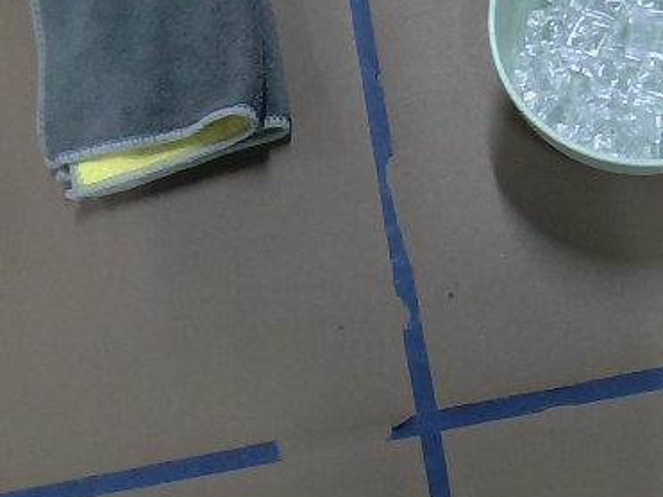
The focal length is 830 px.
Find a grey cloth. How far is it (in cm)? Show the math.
Pixel: (156, 38)
Edge pixels: (40, 90), (274, 31)
Span in pixels = √((274 - 40)² + (90 - 31)²) = 241 px
True span ≈ 12.4 cm
Distance from the camera = focal length × true span / span in pixels = 830 × 12.4 / 241 = 42.7 cm
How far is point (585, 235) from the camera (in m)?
0.388
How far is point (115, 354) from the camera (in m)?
0.407
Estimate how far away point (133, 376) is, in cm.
40.4
